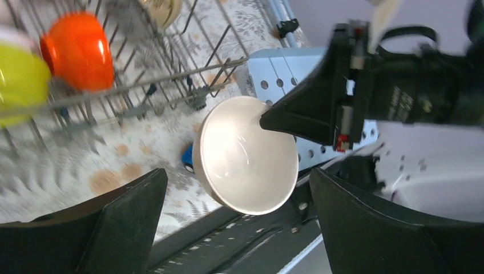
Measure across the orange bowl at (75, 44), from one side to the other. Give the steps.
Real size ≈ 7.6 cm
Edges: (47, 63), (108, 45)
Size in the image = √((108 − 47)² + (63 − 45)²) = 64 px
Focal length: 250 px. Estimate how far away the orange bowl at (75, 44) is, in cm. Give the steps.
Depth = focal length × real size ÷ size in the image = 250 × 7.6 ÷ 64 = 29.7 cm
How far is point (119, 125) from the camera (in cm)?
40.7
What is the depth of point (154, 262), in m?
0.366
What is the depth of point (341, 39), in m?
0.181
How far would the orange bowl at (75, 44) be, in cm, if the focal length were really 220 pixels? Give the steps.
Depth = focal length × real size ÷ size in the image = 220 × 7.6 ÷ 64 = 26.1 cm
